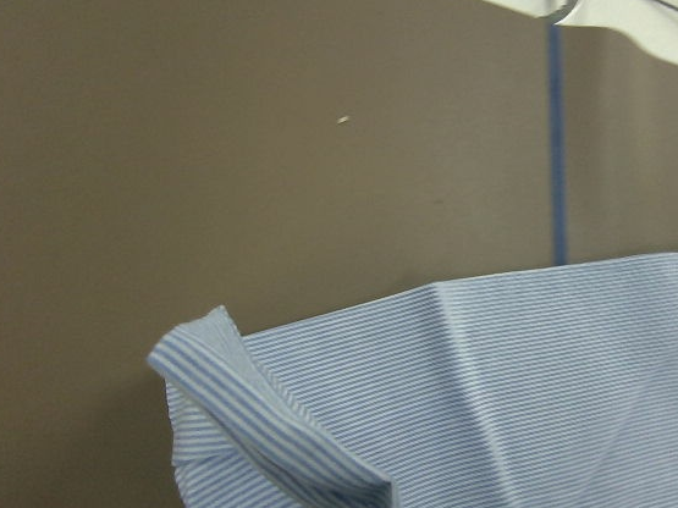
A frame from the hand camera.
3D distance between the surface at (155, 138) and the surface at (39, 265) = 8.3 centimeters
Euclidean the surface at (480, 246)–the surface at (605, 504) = 15.7 centimeters
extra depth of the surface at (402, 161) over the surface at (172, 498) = 8.7 centimeters
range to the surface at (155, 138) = 29.4 centimeters
